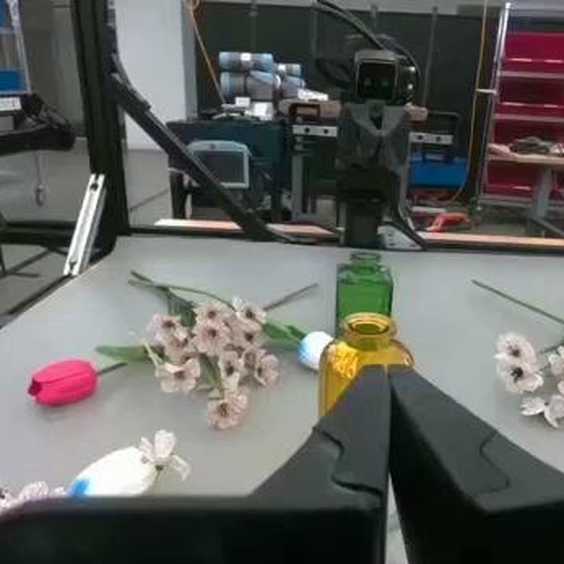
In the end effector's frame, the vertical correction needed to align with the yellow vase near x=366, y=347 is 3 in down.
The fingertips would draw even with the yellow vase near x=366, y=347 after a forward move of 7 in.
